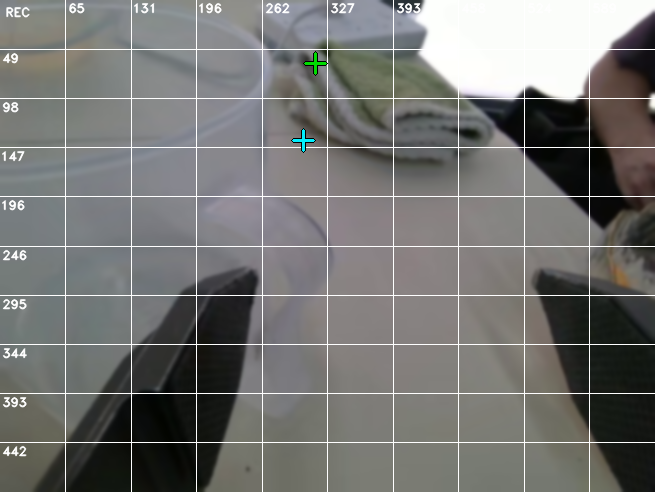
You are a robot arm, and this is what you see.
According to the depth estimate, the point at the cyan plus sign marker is 29.5 centimetres from the camera.
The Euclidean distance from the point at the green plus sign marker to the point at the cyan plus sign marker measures 8.0 centimetres.
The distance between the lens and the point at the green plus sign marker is 32.8 centimetres.
